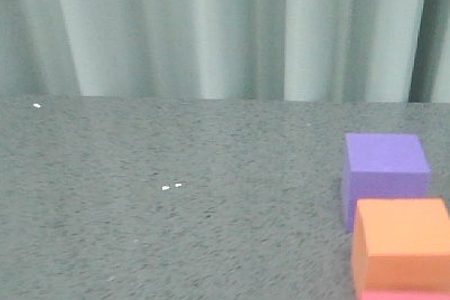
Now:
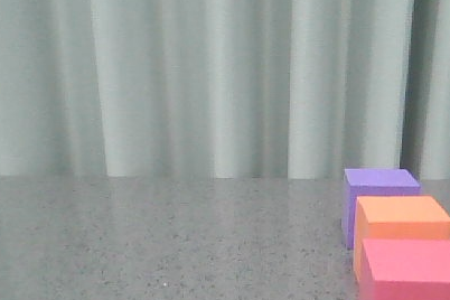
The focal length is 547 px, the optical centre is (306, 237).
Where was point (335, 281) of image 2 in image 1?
[331, 288]
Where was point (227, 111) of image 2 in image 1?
[213, 25]
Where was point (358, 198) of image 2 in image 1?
[359, 203]
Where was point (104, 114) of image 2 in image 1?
[69, 28]
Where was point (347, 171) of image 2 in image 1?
[349, 136]
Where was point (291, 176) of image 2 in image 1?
[288, 97]
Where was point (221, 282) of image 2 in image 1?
[209, 289]
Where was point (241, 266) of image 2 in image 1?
[231, 262]
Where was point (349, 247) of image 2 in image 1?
[348, 232]
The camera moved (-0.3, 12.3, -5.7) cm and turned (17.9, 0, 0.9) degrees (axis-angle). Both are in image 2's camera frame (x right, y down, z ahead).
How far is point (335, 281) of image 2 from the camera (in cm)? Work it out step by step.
Same point in image 1: (331, 288)
Lens distortion: small
With the camera's turn undone = (331, 288) rotated by (-17.9, 0, -0.9) degrees = (335, 471)
Disparity in y = 471 - 281 = 190 px
Pixels from centre = 471 - 237 = 234 px
Depth = (focal length * move down - pixels from centre * move ahead) / disparity = (547 * 12.3 - 234 * (-5.7)) / 190 = (6728.1 - (-1333.8)) / 190 = 8061.9 / 190 = 42.4 cm
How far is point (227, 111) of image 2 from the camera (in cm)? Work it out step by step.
Same point in image 1: (213, 25)
Lens distortion: small
With the camera's turn undone = (213, 25) rotated by (-17.9, 0, -0.9) degrees = (217, 207)
Disparity in y = 207 - 111 = 96 px
Pixels from centre = 207 - 237 = -30 px
Depth = (focal length * move down - pixels from centre * move ahead) / disparity = (547 * 12.3 - (-30) * (-5.7)) / 96 = (6728.1 - 171) / 96 = 6557.1 / 96 = 68.3 cm
